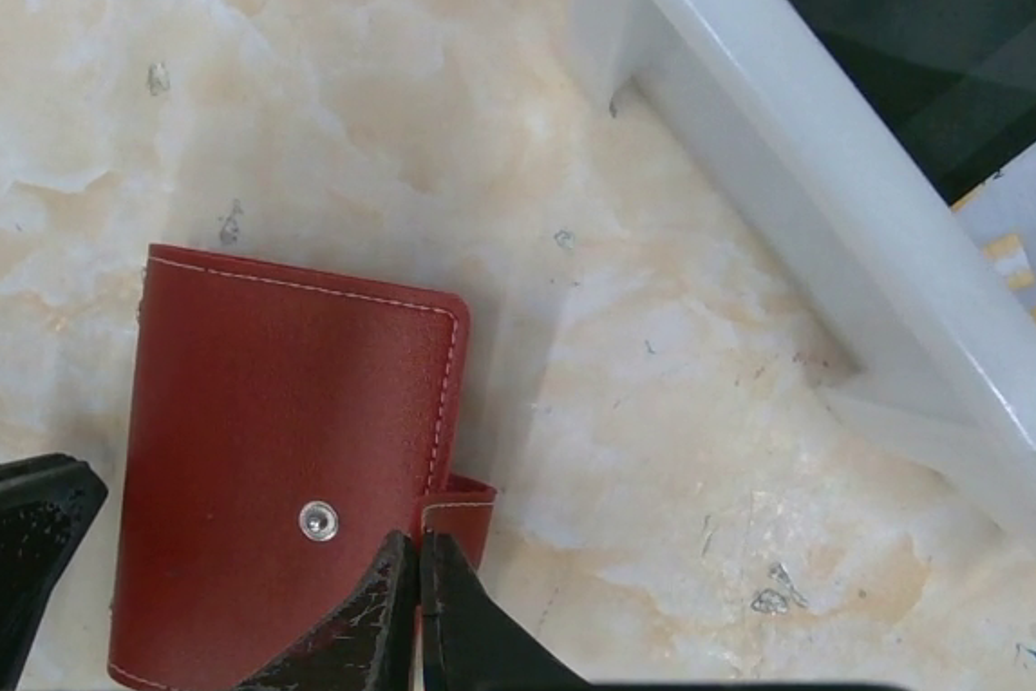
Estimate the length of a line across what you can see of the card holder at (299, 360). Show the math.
True size: about 8.4 cm
Opposite edges: (127, 465), (493, 499)
Size in pixels = sqrt((493 - 127)^2 + (499 - 465)^2) = 368 px
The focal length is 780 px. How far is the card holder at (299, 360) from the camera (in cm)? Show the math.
Depth = focal length * true size / size in pixels = 780 * 8.4 / 368 = 17.8 cm
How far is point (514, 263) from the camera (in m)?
0.180
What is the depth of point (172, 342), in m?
0.170
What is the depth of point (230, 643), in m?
0.178
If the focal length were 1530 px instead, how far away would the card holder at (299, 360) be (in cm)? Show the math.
Depth = focal length * true size / size in pixels = 1530 * 8.4 / 368 = 34.9 cm
